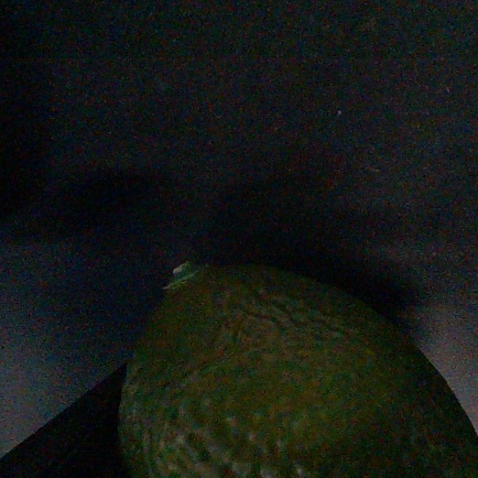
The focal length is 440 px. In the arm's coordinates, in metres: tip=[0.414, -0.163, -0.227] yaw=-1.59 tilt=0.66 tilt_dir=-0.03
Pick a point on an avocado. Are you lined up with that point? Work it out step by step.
Avocado: at (294, 442)
Spot straight below the gripper: (317, 367)
Error right in the image ≈ -0.007 m
Error up in the image ≈ -0.007 m
Image right, in the arm's axes = (cos(yaw), sin(yaw)) = (cos(-1.59), sin(-1.59)) = (-0.019, -1.000)
Image up, in the arm's axes = (-sin(yaw), cos(yaw)) = (1.000, -0.019)
Move = error right × image right + error up × image up = -0.007 × (-0.019, -1.000) + (-0.007) × (1.000, -0.019) = (-0.007, 0.007) m
Target = tip + move = (0.414, -0.163) + (-0.007, 0.007) = (0.407, -0.156) m
Length of the move = √((-0.007)² + 0.007²) = 0.010 m
Lined up (within 0.02 m)? 0.010 < 0.02, so yes
